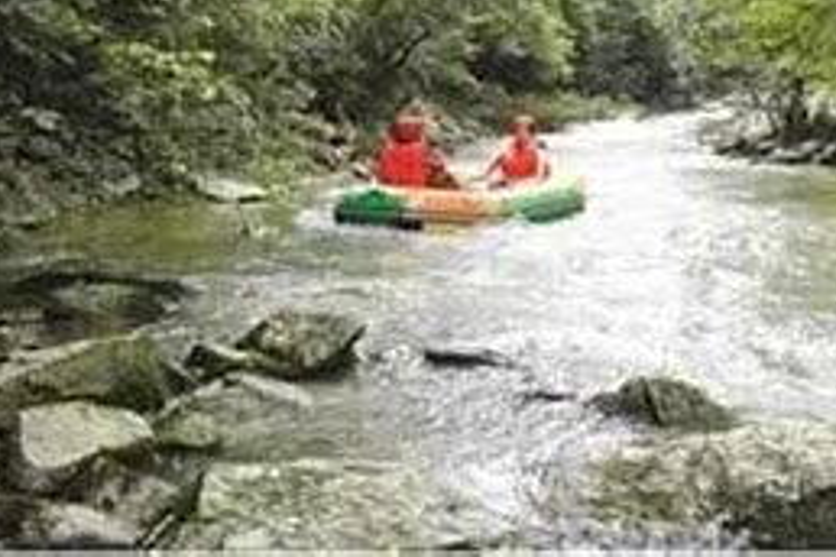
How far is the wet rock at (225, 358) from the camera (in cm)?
757.0
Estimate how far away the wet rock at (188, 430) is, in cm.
634.8
